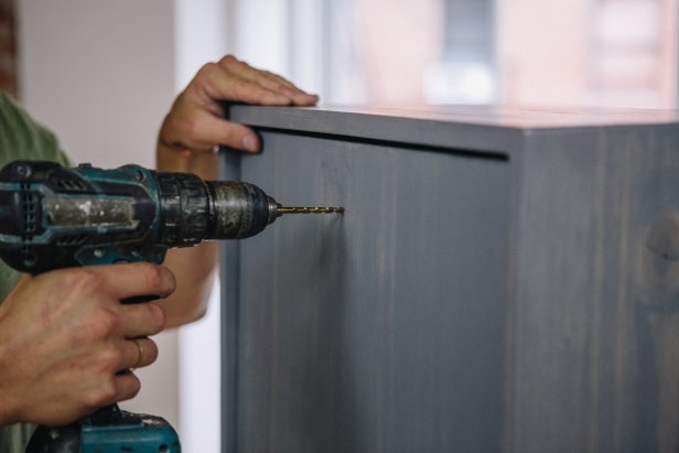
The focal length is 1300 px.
1. Depth-wise, which is further back, the spot at pixel (545, 355) or the spot at pixel (137, 204)?
spot at pixel (137, 204)
2. How much distance separates the camera from the drill bit, in cm? A rough figure will do.
118
3. Measure the straight-line distance from the spot at pixel (385, 388) to the drill bit at (309, 209). Use cm. A rough figure will do.
18
4. Give the depth of the spot at pixel (471, 184) relative to the camera. Use cm. A rough figure will do.
100
5. Depth reading at the spot at pixel (385, 388), in cm? A rough figure will do.
111
6. For the log: distance between the spot at pixel (137, 204) and the spot at pixel (471, 184), in cm? A rough figure will do.
33
